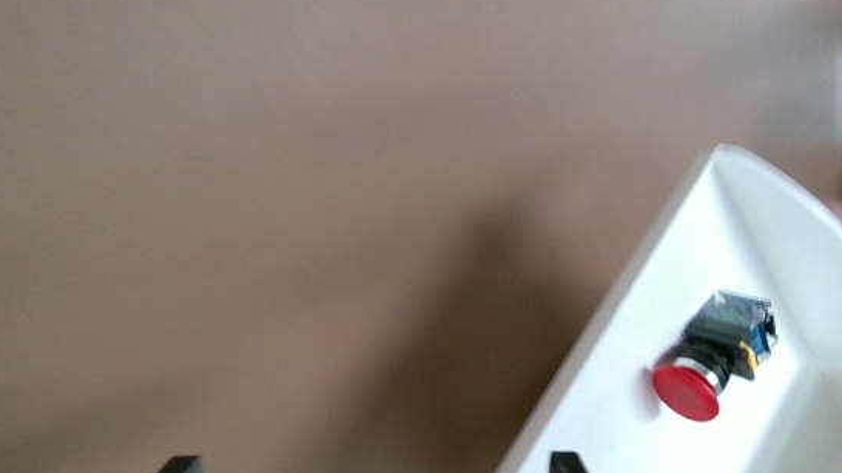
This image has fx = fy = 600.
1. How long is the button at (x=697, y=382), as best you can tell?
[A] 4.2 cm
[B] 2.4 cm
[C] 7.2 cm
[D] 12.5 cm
A
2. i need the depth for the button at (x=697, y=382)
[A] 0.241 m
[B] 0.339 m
B
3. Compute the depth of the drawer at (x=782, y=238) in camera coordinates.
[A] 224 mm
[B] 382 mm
B
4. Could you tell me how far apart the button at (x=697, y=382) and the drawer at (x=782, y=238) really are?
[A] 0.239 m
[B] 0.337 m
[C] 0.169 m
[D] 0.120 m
D
